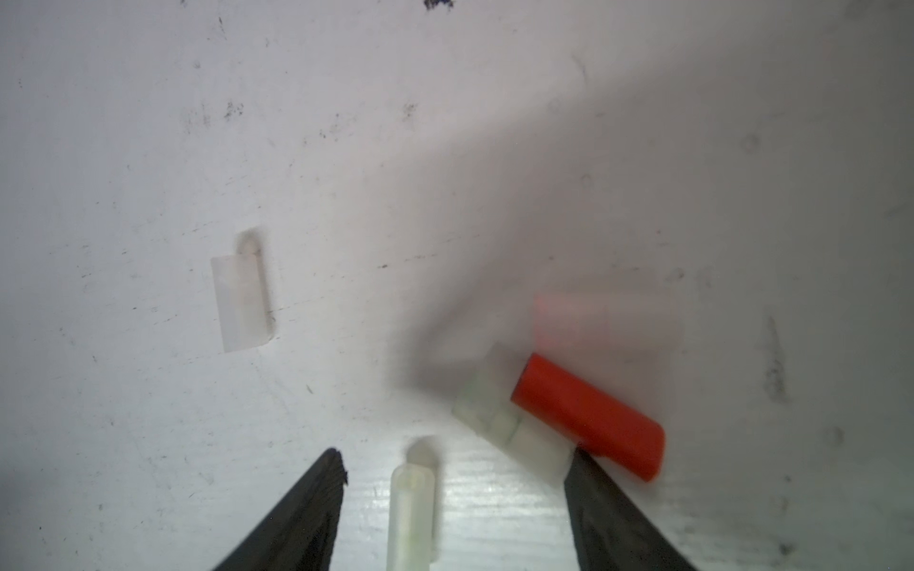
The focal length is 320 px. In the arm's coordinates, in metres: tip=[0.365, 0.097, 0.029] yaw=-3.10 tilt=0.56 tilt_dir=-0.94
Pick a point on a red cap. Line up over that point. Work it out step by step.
Red cap: at (588, 425)
Where the gripper would land: (468, 436)
Gap right in the picture ~ 0.038 m
Gap up in the picture ~ 0.014 m
Picture right, in the arm's axes = (cos(yaw), sin(yaw)) = (cos(-3.10), sin(-3.10)) = (-0.999, -0.042)
Picture up, in the arm's axes = (-sin(yaw), cos(yaw)) = (0.042, -0.999)
Move = gap right * picture right + gap up * picture up = 0.038 * (-0.999, -0.042) + 0.014 * (0.042, -0.999) = (-0.037, -0.016) m
New position = tip + move = (0.365, 0.097) + (-0.037, -0.016) = (0.328, 0.081) m
Distance to move = sqrt((-0.037)**2 + (-0.016)**2) = 0.040 m
Lined up before the move (within 0.02 m)? 0.040 >= 0.02, so no
